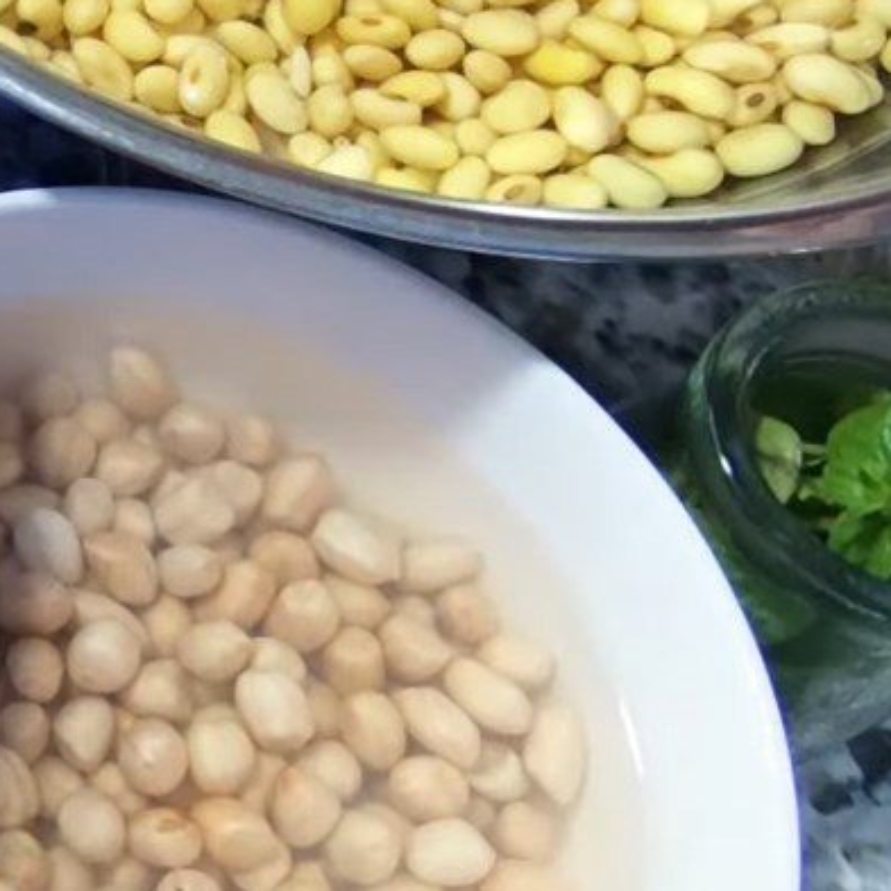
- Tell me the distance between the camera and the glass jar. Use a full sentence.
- Seen from the camera, the glass jar lies at a depth of 55 centimetres.
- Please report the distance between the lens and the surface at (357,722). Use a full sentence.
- From the lens, the surface at (357,722) is about 57 centimetres away.
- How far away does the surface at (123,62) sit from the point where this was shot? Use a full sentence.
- The range from the camera to the surface at (123,62) is 62 centimetres.
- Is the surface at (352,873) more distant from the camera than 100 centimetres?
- no
